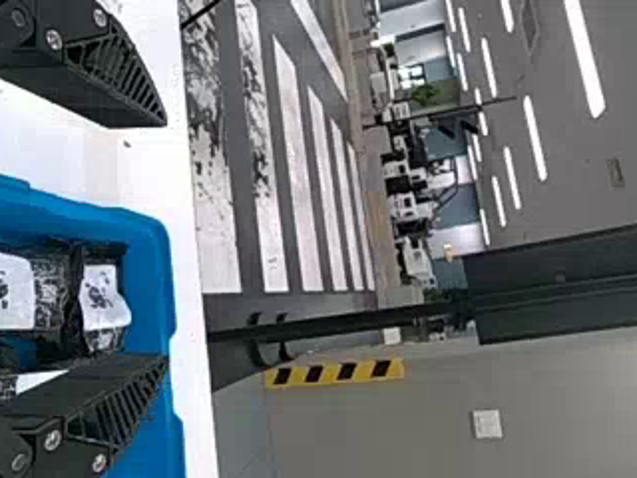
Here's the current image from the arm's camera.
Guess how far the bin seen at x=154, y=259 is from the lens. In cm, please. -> The depth is 44 centimeters.
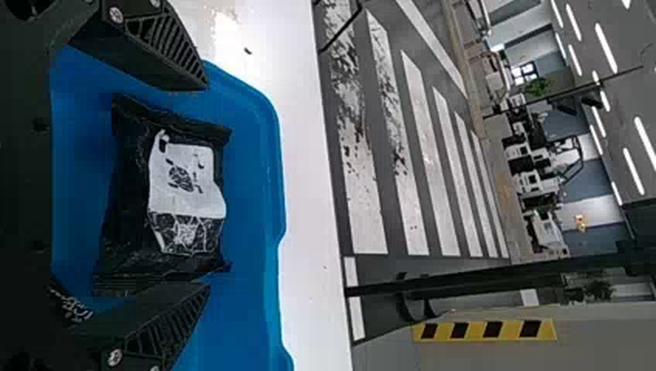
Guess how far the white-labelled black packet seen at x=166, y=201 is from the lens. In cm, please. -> The depth is 21 centimeters.
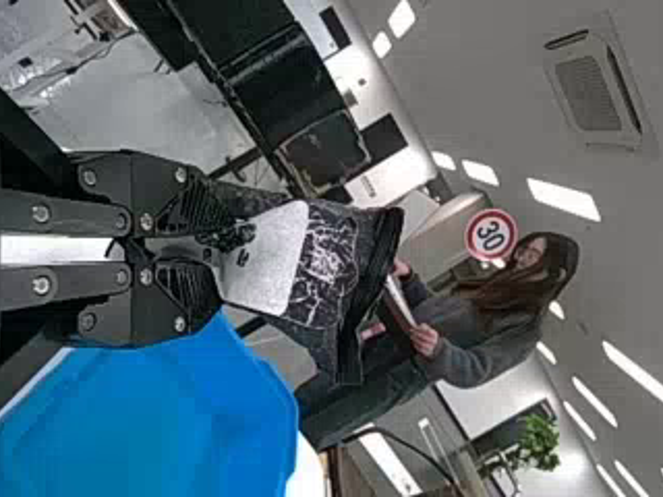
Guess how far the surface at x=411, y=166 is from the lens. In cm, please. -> The depth is 778 centimeters.
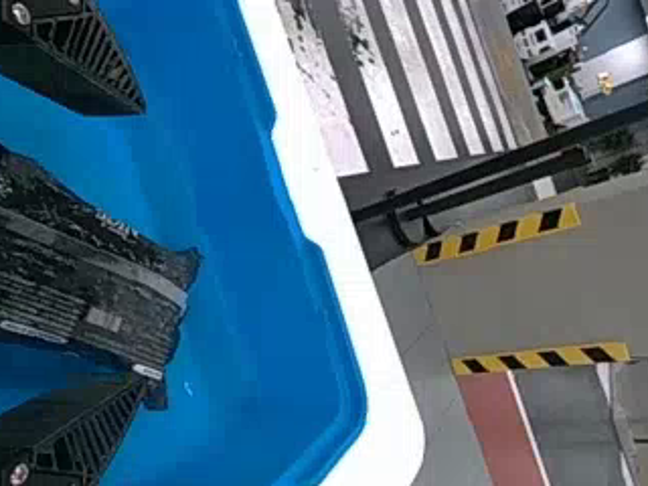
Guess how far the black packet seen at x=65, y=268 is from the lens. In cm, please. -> The depth is 18 centimeters.
